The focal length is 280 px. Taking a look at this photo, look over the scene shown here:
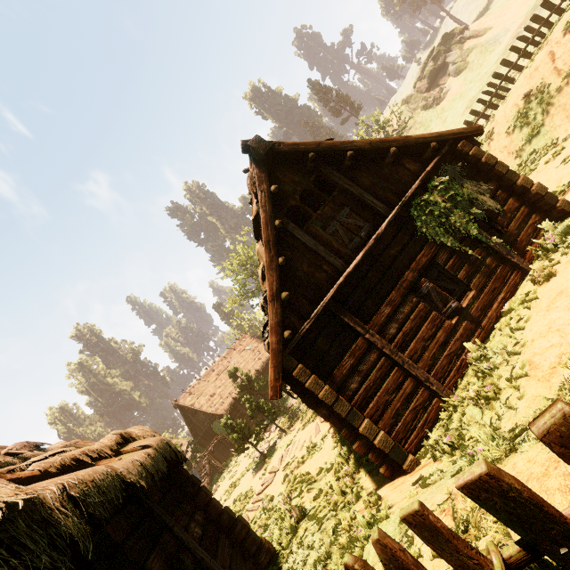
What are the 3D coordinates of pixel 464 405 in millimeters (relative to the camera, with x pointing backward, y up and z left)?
(-5984, -2534, -3768)

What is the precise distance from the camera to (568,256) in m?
6.38

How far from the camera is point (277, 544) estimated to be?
260 inches

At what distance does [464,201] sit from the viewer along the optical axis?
774 centimetres

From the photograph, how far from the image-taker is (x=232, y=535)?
21.1 ft

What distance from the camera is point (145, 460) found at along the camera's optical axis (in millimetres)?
4664

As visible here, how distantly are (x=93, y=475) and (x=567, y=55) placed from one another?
20.3 metres

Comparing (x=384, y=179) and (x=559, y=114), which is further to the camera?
(x=559, y=114)

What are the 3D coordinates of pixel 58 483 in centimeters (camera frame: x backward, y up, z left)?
(-289, -201, 230)

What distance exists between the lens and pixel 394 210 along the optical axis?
752 cm

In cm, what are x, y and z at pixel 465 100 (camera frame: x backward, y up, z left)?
(-3584, 2324, -2268)

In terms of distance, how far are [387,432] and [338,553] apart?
2512 millimetres

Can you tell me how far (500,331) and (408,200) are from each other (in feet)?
12.9

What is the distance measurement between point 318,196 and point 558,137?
40.1ft

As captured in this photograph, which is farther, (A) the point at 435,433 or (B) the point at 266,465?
(B) the point at 266,465

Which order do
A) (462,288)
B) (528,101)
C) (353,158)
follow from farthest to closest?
(528,101), (353,158), (462,288)

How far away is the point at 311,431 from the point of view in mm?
14148

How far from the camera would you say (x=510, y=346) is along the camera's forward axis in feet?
19.7

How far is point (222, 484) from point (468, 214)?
24.6 metres

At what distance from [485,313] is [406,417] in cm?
327

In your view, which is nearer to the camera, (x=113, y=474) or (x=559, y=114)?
(x=113, y=474)

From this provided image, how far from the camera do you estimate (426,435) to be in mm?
6402

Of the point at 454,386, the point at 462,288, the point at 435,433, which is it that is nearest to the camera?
the point at 435,433
